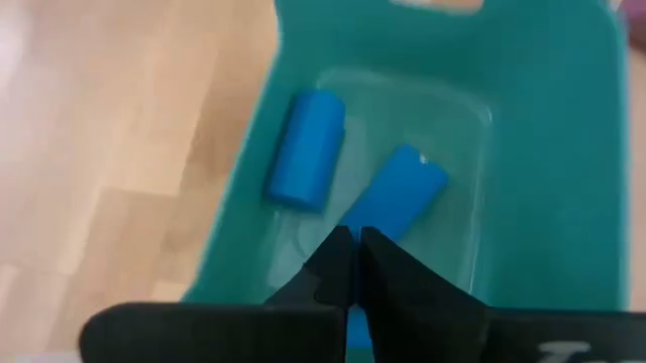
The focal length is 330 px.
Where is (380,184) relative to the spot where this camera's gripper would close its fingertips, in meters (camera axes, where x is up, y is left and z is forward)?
(0.019, -0.017, 0.056)

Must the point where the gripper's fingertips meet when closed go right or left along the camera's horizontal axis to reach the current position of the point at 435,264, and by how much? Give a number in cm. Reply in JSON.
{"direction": "right", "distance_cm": 4.8}

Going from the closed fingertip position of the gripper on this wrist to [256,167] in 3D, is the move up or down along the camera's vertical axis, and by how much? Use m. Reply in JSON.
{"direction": "up", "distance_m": 0.027}

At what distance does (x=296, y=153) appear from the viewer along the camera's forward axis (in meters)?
0.164

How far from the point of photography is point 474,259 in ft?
0.564

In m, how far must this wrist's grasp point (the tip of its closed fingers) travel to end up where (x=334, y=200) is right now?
0.073

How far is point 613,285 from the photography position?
0.101 m

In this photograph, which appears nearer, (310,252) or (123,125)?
(310,252)

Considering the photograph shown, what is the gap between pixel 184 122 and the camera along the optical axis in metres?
0.211

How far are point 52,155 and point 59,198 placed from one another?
1.18 inches

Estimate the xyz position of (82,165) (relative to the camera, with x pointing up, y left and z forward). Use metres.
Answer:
(0.012, 0.155, 0.206)

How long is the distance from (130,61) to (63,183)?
0.093 meters

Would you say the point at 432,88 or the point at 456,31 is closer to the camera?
the point at 456,31

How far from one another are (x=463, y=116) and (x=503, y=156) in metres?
0.034

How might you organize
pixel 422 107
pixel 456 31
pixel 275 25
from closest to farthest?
pixel 456 31 < pixel 422 107 < pixel 275 25

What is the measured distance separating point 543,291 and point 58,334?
9.65 inches

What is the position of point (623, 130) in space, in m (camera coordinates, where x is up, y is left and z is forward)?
(0.019, -0.103, 0.112)

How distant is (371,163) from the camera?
187 millimetres

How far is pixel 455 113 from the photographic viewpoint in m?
0.194

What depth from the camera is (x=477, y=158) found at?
18.6 cm

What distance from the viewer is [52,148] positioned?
210 millimetres

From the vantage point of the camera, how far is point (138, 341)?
3.6 cm

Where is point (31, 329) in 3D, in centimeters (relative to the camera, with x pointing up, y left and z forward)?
(-8.1, 16.5, 18.1)

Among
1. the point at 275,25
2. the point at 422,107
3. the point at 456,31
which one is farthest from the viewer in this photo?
the point at 275,25

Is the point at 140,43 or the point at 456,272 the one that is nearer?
the point at 456,272

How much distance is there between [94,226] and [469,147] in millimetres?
228

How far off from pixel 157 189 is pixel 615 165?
8.72 inches
